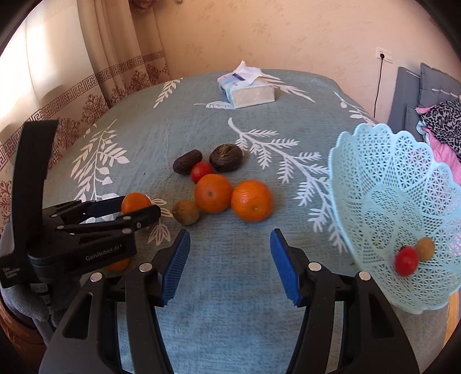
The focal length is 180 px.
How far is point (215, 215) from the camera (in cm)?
18.1
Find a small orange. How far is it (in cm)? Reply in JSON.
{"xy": [213, 188], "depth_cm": 16.7}
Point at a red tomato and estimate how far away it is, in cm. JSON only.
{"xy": [202, 168], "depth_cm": 20.1}
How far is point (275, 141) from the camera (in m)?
0.247
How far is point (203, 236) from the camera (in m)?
0.167
